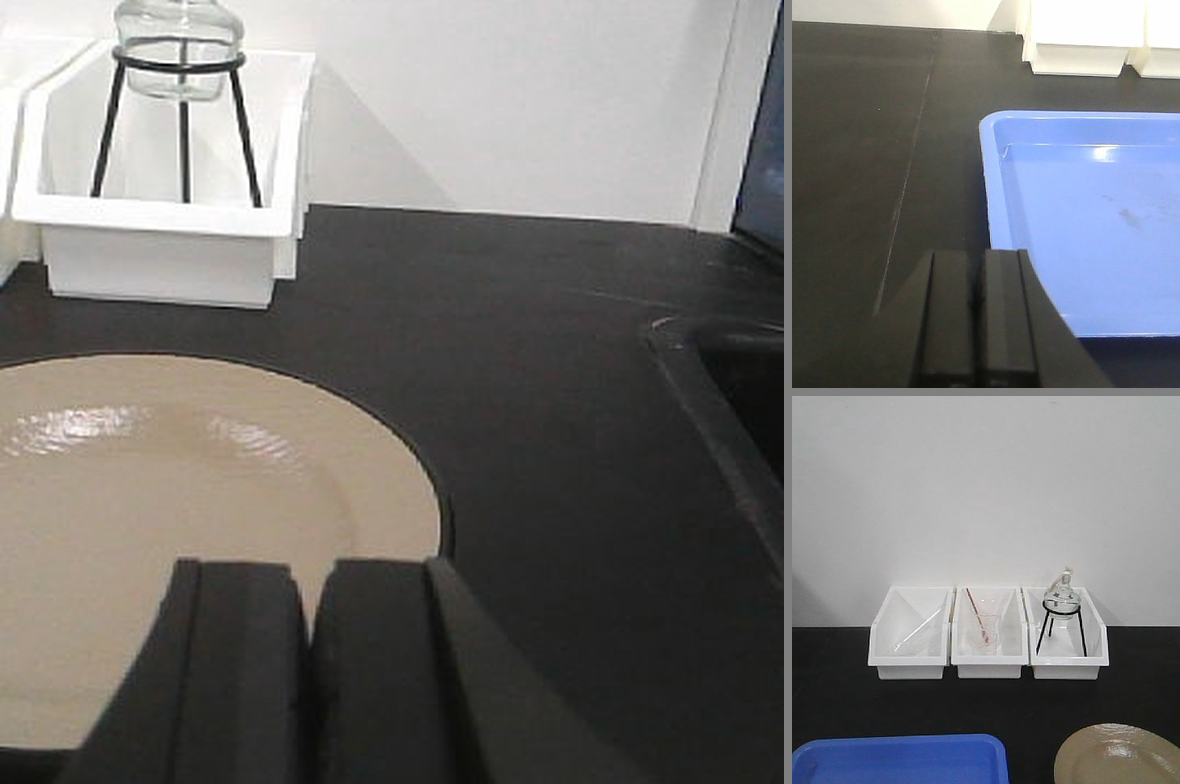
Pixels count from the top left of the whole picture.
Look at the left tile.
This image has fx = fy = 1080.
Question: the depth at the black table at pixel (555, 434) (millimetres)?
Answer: About 529 mm

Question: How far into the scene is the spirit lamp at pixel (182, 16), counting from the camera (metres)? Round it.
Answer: About 0.62 m

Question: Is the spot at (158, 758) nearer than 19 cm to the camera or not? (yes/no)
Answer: Yes

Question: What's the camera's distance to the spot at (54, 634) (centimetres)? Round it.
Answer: About 35 cm

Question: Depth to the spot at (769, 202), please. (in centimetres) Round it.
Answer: About 77 cm

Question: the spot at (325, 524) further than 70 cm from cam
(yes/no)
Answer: No

